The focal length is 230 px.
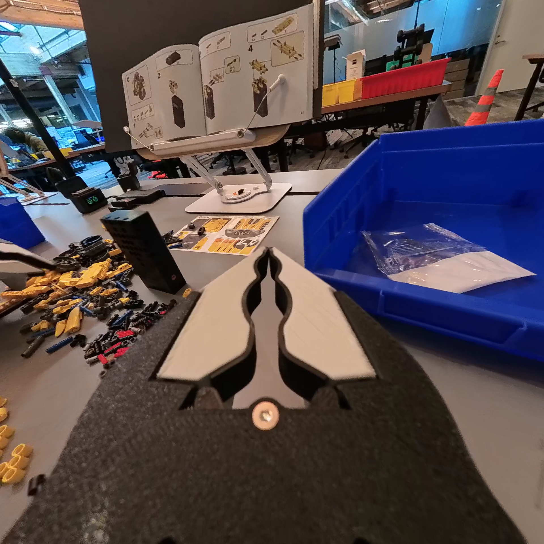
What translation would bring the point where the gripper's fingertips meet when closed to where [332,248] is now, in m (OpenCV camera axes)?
(0.062, -0.010, 0.082)

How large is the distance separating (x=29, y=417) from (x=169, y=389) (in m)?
0.242

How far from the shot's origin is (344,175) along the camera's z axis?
0.239m

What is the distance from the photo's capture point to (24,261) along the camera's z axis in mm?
265

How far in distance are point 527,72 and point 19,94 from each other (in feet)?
23.945

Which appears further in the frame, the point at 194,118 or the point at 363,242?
the point at 194,118

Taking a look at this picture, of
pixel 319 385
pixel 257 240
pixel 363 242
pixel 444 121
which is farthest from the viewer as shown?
pixel 444 121

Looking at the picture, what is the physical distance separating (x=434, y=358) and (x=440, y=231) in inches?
7.23

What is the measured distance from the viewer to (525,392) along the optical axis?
0.148 metres

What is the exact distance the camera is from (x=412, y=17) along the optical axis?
420.9cm

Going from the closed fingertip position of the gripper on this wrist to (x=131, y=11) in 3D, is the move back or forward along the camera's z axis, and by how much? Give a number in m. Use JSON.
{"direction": "forward", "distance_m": 0.229}

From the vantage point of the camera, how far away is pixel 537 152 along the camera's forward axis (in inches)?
10.88

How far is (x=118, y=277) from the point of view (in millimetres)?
337

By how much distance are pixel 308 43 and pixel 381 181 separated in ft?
0.711

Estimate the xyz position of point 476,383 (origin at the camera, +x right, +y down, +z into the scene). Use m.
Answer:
(0.140, 0.077, 0.157)

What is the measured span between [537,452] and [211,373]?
0.616 feet

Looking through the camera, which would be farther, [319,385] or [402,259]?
[402,259]

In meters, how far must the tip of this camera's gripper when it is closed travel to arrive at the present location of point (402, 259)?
0.181

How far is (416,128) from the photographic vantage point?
1.546m

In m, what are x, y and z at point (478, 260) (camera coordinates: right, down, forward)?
(0.211, -0.012, 0.233)

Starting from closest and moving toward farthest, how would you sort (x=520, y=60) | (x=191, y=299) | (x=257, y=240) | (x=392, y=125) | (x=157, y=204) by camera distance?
(x=191, y=299) < (x=257, y=240) < (x=157, y=204) < (x=392, y=125) < (x=520, y=60)

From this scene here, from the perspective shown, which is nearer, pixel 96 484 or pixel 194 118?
pixel 96 484

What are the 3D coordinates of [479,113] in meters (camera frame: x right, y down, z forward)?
(1.790, -1.363, 1.966)

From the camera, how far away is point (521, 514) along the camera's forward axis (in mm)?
110

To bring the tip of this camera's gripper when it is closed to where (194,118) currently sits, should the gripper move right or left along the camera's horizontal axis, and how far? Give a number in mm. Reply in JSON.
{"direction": "left", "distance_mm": 128}

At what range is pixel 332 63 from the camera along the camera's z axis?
367.3 centimetres

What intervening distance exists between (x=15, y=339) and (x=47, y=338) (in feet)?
0.159
